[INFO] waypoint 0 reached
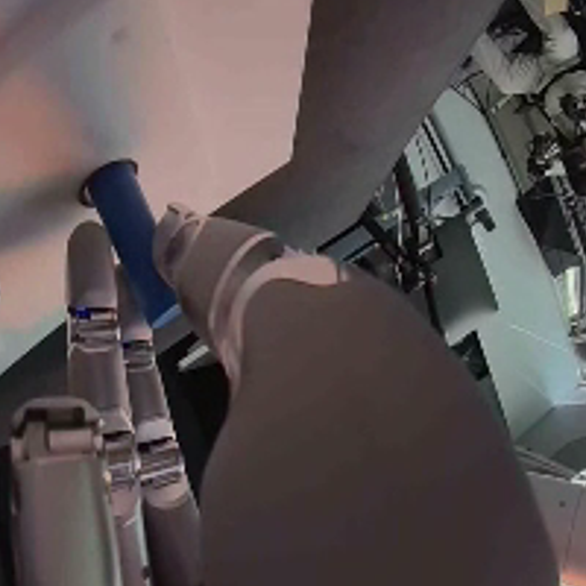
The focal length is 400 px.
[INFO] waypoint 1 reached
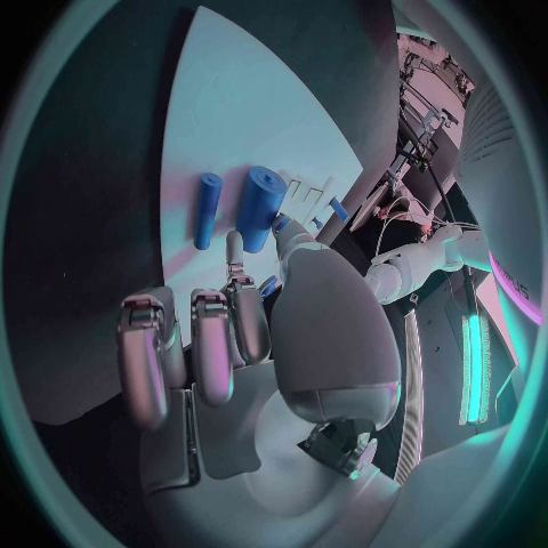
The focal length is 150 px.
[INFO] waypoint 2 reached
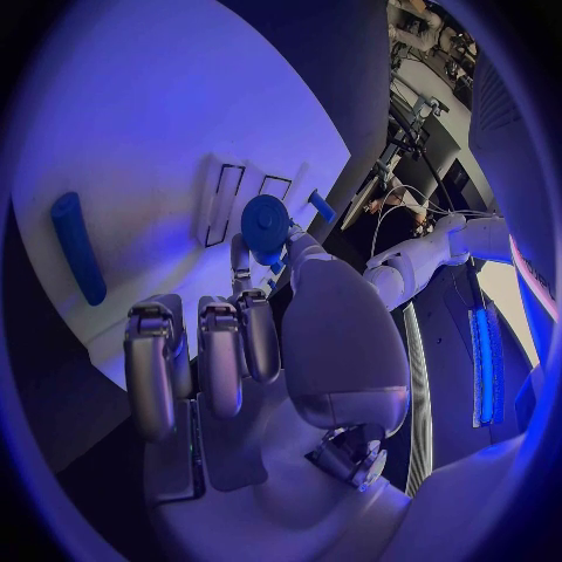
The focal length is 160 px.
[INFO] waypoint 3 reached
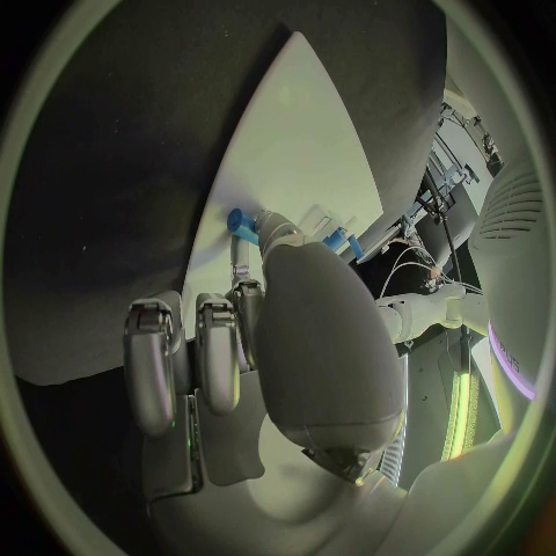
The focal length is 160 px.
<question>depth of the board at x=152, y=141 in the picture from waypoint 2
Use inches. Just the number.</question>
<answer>2.0</answer>
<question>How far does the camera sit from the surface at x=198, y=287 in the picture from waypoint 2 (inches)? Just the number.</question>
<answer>6.5</answer>
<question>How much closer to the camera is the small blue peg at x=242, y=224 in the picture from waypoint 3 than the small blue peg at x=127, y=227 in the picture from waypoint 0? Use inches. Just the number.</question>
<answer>0.9</answer>
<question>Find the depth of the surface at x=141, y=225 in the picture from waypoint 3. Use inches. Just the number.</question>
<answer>2.9</answer>
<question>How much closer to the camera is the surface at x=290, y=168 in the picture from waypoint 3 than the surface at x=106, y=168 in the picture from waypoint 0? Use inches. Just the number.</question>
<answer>0.9</answer>
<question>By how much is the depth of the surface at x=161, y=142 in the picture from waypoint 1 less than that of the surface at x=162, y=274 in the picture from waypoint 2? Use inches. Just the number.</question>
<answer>1.9</answer>
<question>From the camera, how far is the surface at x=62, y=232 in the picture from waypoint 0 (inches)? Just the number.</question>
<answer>5.4</answer>
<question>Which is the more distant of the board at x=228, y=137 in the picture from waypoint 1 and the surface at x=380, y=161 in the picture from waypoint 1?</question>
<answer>surface at x=380, y=161 in the picture from waypoint 1</answer>
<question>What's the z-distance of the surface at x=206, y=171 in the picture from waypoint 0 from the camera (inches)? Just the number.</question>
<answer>7.4</answer>
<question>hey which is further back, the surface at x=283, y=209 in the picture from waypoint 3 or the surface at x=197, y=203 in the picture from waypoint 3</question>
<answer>surface at x=283, y=209 in the picture from waypoint 3</answer>
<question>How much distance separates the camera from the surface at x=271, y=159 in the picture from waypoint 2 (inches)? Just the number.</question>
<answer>4.9</answer>
